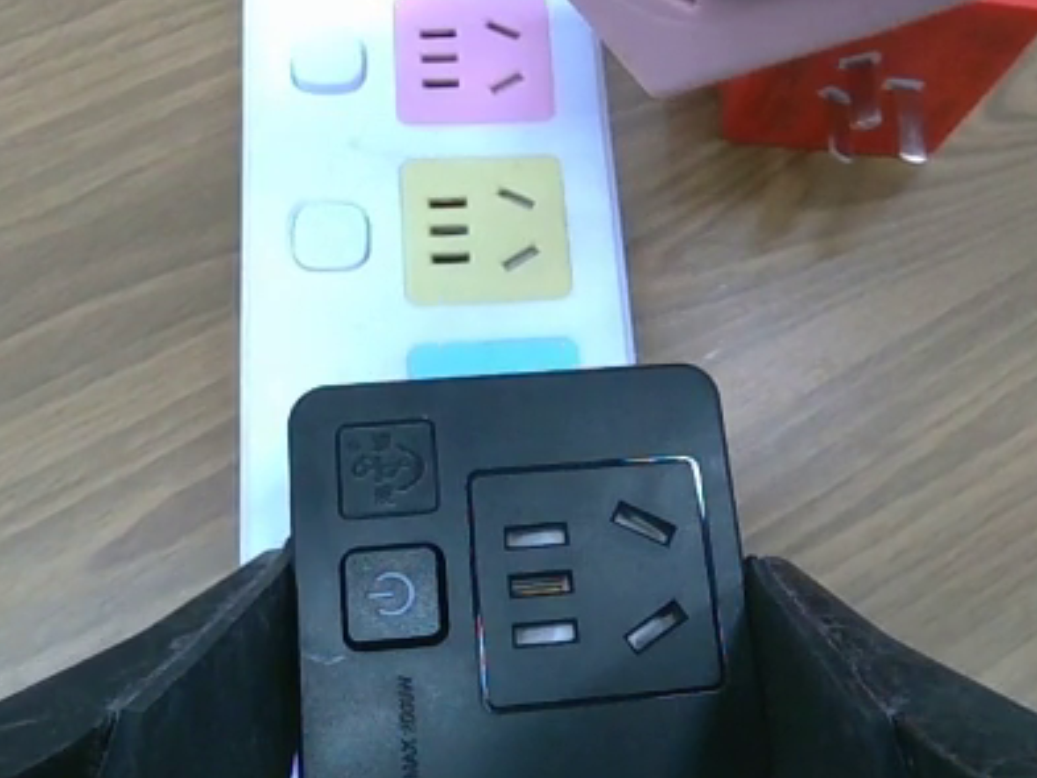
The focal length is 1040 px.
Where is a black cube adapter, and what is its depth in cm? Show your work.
Location: (526, 652)
Edges: (300, 617), (742, 583)
Apparent size = √((742 - 300)² + (617 - 583)²) = 443 px
Actual size ≈ 5.6 cm
Depth = focal length · actual size / apparent size = 1040 · 5.6 / 443 = 13.1 cm
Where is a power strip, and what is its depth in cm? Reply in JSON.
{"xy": [434, 236], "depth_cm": 17.3}
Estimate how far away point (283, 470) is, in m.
0.161
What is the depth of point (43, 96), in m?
0.240
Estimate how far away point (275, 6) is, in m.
0.217
